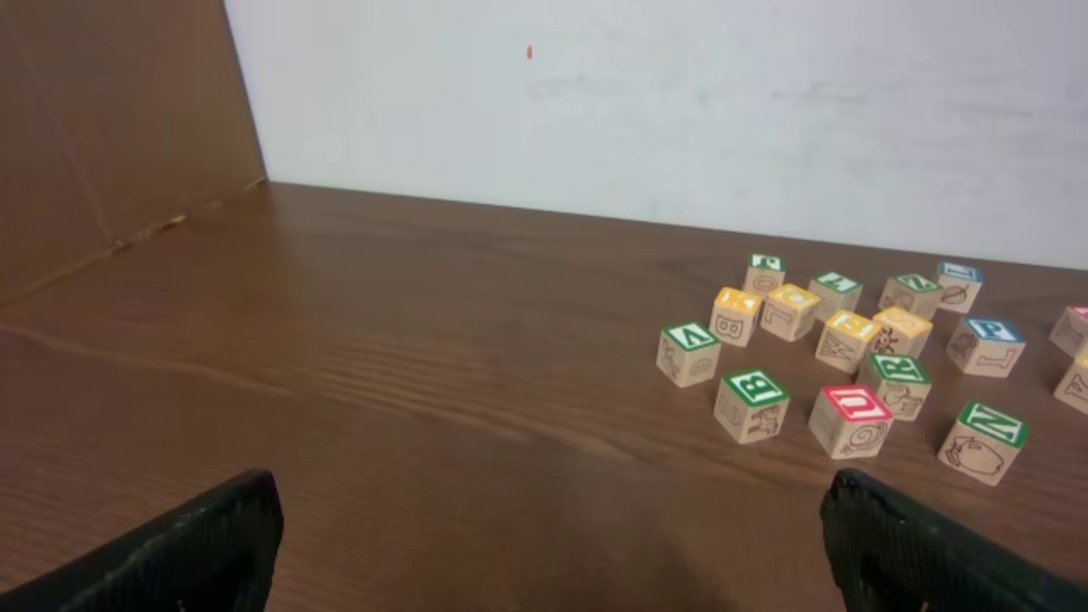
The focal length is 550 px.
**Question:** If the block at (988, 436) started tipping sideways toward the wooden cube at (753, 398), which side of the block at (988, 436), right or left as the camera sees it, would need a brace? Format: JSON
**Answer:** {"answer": "left"}

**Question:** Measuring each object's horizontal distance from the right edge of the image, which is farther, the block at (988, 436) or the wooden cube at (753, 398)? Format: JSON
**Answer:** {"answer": "the wooden cube"}

